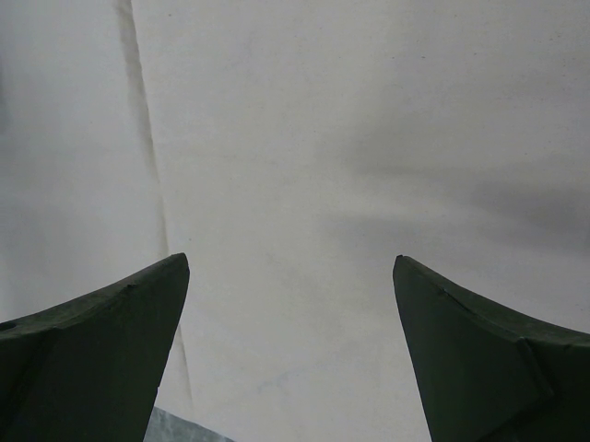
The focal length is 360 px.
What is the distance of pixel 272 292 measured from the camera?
0.258 meters

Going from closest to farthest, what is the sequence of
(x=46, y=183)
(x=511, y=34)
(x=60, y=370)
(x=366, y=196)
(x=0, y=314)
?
(x=60, y=370)
(x=511, y=34)
(x=366, y=196)
(x=46, y=183)
(x=0, y=314)

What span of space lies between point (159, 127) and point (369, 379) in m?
0.229

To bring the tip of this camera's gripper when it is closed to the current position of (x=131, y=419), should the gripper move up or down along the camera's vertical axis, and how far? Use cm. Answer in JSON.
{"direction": "down", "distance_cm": 3.9}

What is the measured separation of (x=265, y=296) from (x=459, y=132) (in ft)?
0.544

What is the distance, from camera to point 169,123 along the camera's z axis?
0.253 m

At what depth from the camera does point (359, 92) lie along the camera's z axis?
0.193 meters

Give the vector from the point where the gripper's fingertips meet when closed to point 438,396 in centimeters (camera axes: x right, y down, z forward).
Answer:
(4.3, 3.1, -4.8)

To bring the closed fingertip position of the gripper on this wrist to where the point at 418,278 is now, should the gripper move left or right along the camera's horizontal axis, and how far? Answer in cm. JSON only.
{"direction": "right", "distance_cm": 4.3}

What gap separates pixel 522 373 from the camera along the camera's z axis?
6.2 centimetres

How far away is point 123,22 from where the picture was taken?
245 millimetres

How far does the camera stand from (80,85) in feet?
0.917

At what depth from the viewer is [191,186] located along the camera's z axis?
0.261m

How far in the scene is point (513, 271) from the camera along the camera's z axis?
186 millimetres

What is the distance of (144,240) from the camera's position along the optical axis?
300 mm

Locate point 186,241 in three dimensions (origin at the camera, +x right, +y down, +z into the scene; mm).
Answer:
(-89, 17, 279)

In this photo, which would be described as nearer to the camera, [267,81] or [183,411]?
[267,81]

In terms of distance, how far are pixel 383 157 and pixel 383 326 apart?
10.6 centimetres

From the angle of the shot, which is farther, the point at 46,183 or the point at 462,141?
the point at 46,183

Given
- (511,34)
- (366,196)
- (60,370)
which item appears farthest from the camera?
(366,196)

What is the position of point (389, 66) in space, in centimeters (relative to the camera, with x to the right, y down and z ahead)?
(4.4, -7.7, 18.3)

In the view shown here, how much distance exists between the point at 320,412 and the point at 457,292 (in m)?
0.216

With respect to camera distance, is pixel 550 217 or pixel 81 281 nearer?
pixel 550 217

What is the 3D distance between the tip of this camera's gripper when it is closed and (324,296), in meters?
0.099

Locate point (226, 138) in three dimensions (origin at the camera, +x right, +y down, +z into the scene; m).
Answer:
(-0.050, -0.053, 0.237)

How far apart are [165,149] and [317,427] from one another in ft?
0.787
